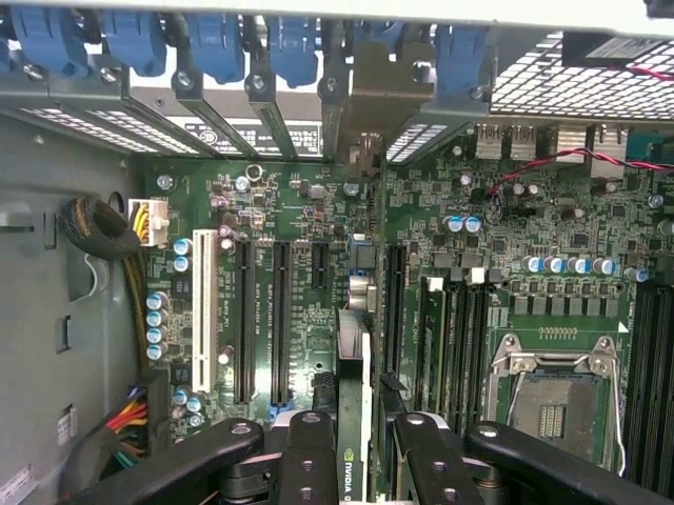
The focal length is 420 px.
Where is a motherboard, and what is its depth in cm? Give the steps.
Position in the image: (495, 295)
Edge pixels: (149, 279), (634, 311)
Size in pixels = √((634 - 149)² + (311 - 279)²) = 486 px
True size ≈ 27.3 cm
Depth = focal length × true size / size in pixels = 420 × 27.3 / 486 = 23.6 cm
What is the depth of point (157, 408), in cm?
21.5
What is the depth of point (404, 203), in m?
0.227
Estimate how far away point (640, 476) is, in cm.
24.1
